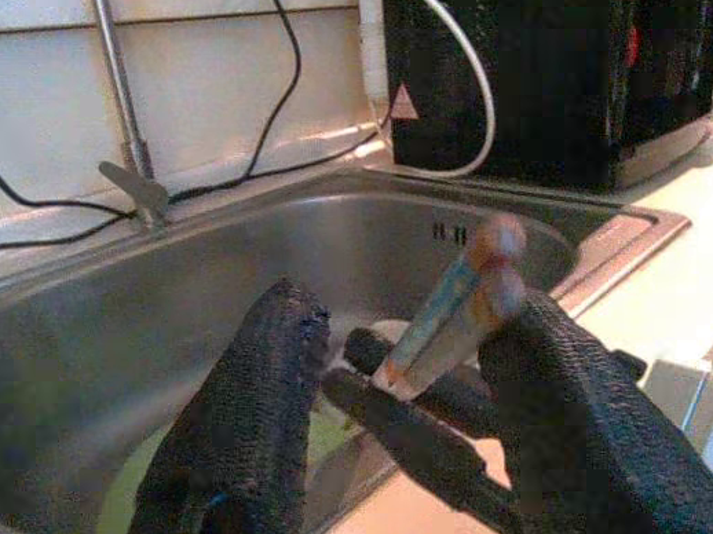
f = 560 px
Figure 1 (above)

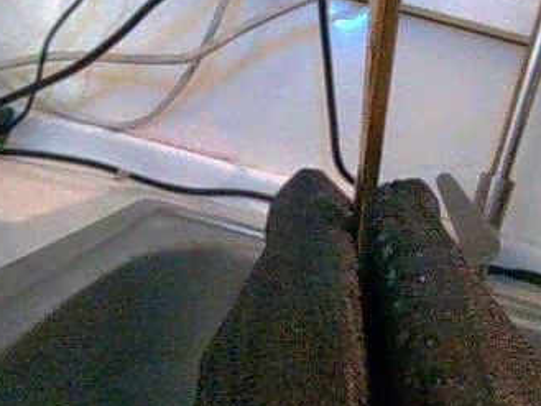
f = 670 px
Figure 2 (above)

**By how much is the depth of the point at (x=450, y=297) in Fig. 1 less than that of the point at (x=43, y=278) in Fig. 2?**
24 cm

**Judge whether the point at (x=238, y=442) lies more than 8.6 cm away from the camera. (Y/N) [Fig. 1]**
N

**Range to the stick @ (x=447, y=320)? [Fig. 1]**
9 cm

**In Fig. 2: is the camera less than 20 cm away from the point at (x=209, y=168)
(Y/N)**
N

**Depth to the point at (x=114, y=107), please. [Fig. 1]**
58 cm

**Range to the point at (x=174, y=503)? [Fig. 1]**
6 cm

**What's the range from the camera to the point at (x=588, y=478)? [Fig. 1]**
6 cm

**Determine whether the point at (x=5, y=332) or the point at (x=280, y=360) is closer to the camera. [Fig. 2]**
The point at (x=280, y=360)

